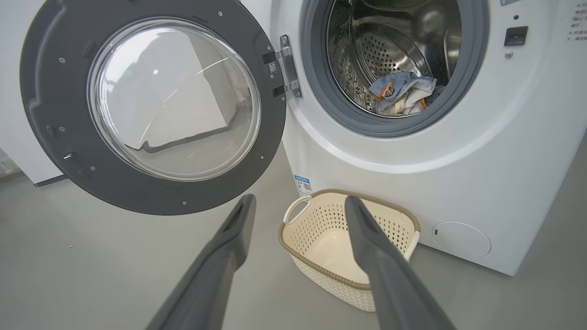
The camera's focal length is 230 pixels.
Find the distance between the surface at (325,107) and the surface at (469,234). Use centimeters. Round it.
My estimate is 39 centimeters.

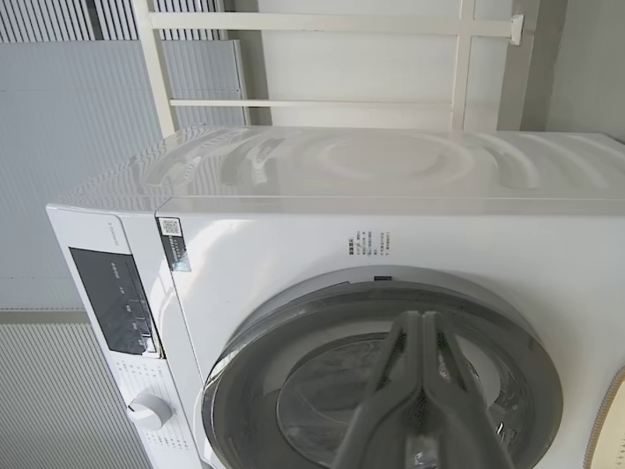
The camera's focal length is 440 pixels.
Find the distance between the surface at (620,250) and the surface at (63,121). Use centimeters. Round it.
My estimate is 142 centimeters.

